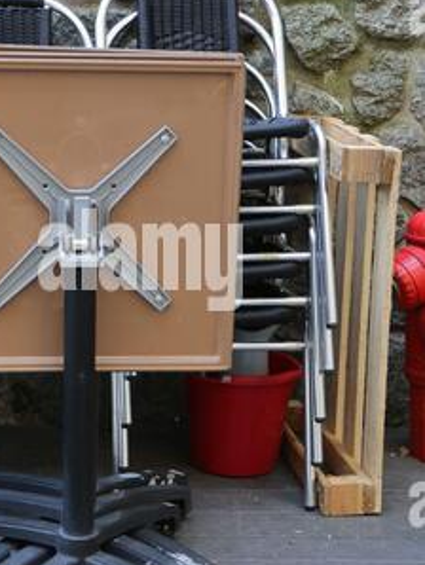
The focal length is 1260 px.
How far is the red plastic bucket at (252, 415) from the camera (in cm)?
309.4
